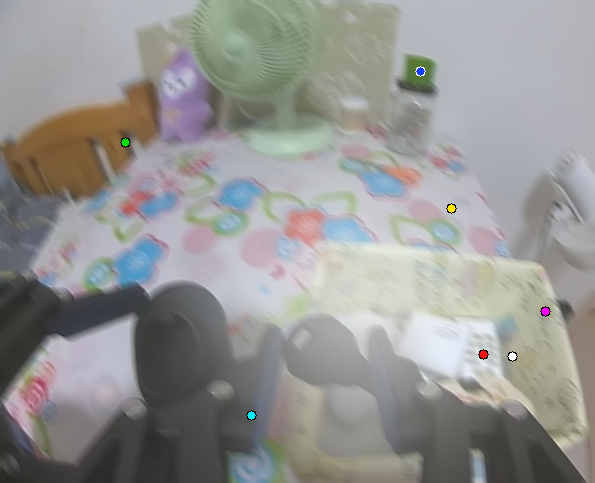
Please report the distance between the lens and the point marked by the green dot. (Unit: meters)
around 0.704 m
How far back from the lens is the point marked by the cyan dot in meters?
around 0.069 m
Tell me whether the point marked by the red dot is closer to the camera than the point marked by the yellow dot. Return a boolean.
true
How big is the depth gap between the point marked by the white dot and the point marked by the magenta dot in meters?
around 0.026 m
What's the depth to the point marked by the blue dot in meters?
around 0.387 m
